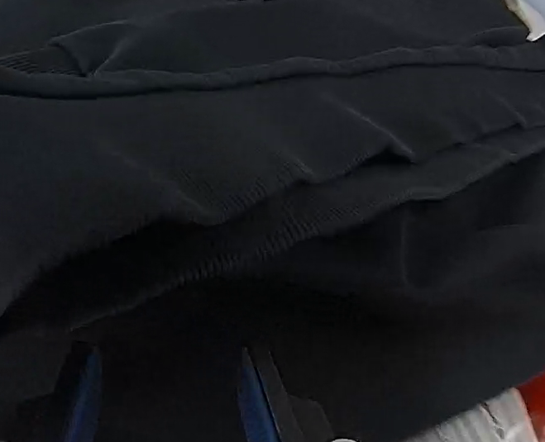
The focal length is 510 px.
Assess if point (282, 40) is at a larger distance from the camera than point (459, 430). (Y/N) Y
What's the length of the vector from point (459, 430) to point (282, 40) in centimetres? 19.0
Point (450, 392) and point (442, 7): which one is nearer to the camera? point (450, 392)
